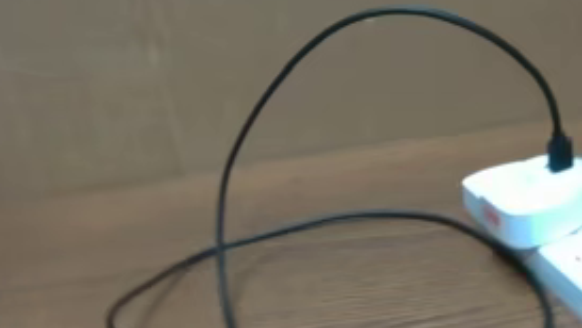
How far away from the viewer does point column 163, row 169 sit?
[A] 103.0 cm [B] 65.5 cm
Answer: [B] 65.5 cm
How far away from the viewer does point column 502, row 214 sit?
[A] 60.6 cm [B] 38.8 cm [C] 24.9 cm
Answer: [B] 38.8 cm
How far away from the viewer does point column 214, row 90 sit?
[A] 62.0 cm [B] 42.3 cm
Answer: [A] 62.0 cm
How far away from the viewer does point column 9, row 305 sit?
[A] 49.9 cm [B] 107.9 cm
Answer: [A] 49.9 cm
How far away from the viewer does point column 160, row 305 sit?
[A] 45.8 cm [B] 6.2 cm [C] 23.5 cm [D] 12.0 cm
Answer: [A] 45.8 cm
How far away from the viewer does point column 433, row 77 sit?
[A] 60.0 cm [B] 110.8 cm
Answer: [A] 60.0 cm
